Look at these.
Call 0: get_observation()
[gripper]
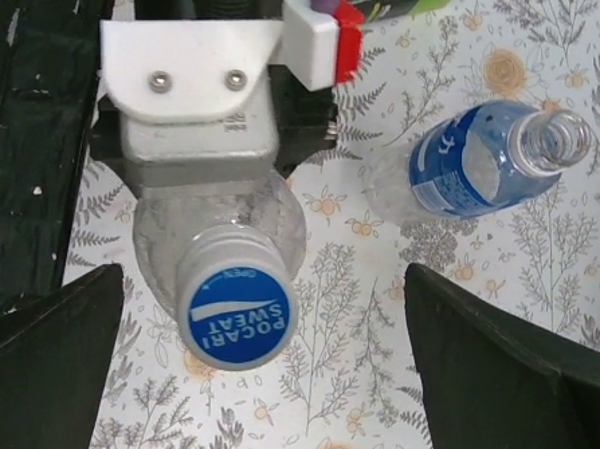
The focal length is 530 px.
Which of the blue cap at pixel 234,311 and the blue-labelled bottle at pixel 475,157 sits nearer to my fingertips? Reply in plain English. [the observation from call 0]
It's the blue cap.
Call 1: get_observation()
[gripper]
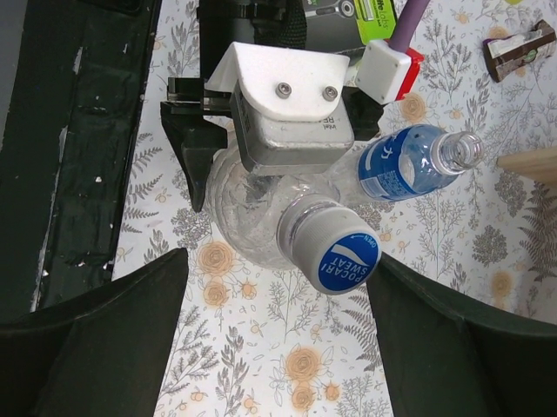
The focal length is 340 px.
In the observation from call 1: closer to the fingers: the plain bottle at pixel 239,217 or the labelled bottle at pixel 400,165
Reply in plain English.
Go with the plain bottle.
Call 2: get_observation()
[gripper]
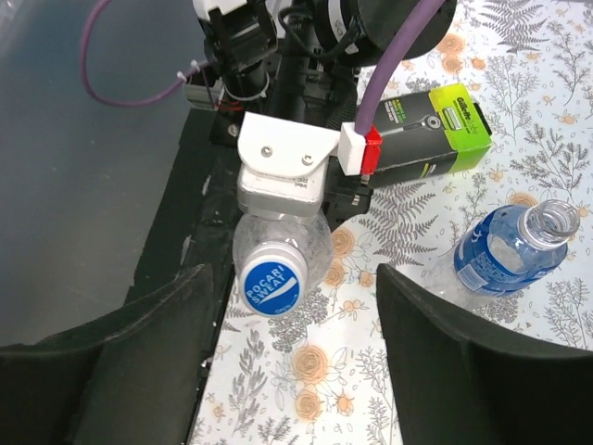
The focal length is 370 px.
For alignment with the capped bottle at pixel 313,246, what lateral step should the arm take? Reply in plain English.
Looks like 10mm right.
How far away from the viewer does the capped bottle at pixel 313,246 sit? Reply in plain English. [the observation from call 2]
Estimated at 195mm.
